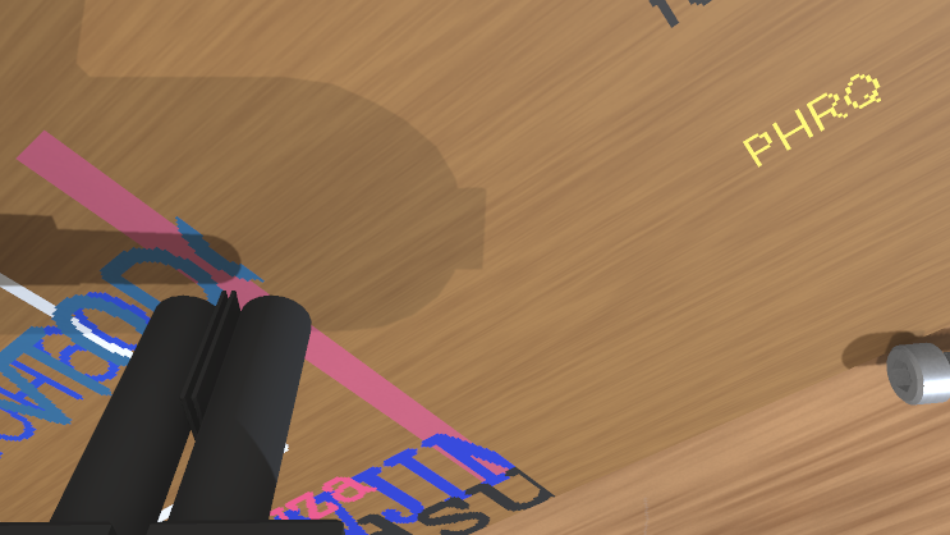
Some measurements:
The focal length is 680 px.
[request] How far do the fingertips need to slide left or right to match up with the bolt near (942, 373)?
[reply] 0.136 m to the right
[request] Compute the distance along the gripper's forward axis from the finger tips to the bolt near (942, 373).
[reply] About 0.006 m
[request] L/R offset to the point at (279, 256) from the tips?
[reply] 0.005 m to the right
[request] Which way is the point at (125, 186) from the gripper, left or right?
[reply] Left
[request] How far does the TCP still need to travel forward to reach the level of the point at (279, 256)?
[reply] About 0.014 m
